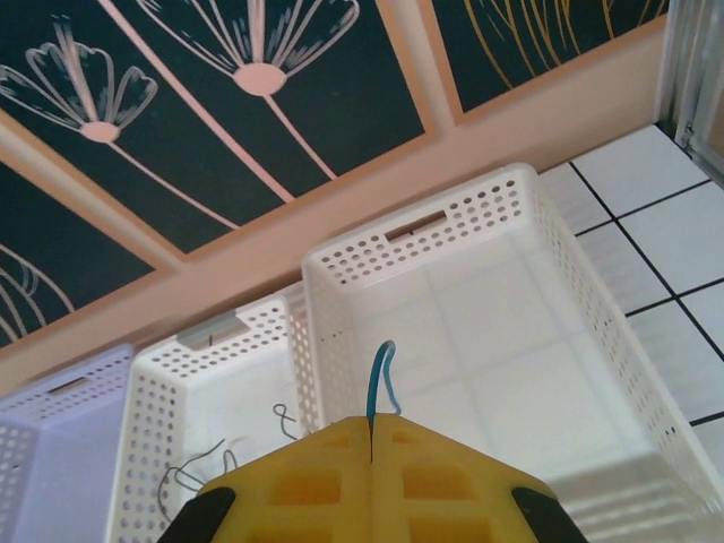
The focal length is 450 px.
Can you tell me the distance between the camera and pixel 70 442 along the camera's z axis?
23.45 inches

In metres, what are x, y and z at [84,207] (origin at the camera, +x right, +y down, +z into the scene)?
(-0.279, -0.069, 0.446)

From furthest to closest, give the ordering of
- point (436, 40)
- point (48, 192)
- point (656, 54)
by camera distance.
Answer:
point (656, 54) → point (48, 192) → point (436, 40)

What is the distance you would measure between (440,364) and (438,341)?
2.6 cm

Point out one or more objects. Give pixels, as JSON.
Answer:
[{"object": "thin blue cable", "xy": [375, 380]}]

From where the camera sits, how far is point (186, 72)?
1.214 ft

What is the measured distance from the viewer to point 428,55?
40.4 cm

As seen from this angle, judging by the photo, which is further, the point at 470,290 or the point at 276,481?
the point at 470,290

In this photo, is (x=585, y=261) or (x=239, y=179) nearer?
(x=585, y=261)

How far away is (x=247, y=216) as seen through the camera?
0.501 meters

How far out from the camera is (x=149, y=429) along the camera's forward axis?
0.488 m

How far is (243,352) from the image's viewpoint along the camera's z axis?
53.2 cm

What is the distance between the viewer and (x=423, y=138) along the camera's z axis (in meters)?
0.472

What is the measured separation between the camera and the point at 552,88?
0.459 metres

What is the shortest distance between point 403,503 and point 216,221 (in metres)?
0.476

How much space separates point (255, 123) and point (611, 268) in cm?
36.8

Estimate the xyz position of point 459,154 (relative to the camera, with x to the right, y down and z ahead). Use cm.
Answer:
(10.9, -13.6, 49.6)

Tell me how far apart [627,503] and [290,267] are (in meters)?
0.421
